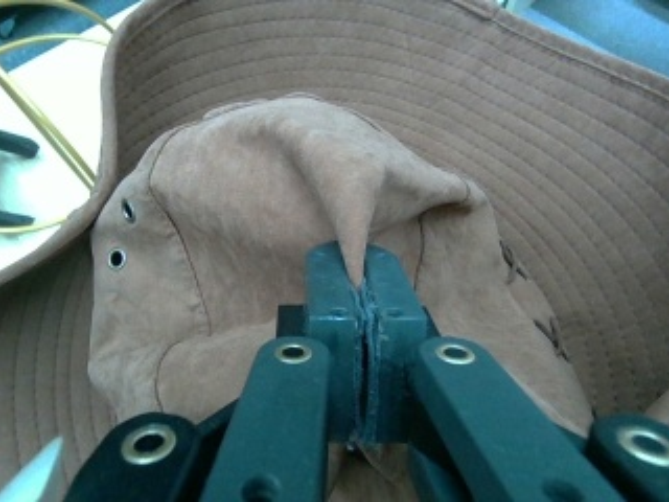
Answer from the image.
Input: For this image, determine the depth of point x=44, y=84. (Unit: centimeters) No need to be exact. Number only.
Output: 54
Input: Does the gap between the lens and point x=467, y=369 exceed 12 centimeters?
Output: no
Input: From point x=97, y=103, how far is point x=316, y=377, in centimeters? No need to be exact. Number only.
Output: 58
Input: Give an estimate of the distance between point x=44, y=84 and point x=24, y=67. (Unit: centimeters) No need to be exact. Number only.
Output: 4
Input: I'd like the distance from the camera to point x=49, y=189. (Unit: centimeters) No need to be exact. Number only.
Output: 48
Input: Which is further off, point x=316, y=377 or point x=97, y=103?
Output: point x=97, y=103
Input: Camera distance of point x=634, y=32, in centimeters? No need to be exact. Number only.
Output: 143
